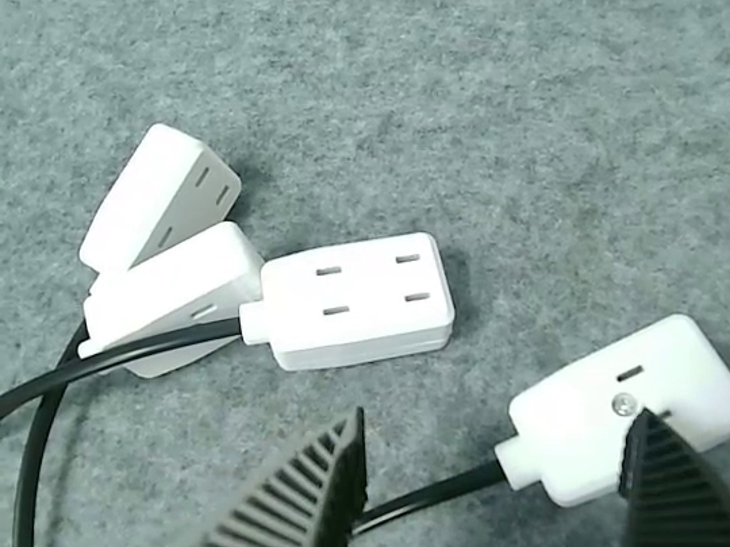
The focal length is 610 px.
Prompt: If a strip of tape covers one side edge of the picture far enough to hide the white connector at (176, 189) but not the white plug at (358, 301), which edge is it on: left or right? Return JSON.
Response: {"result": "left"}

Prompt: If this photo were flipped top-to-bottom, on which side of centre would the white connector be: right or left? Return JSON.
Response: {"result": "left"}

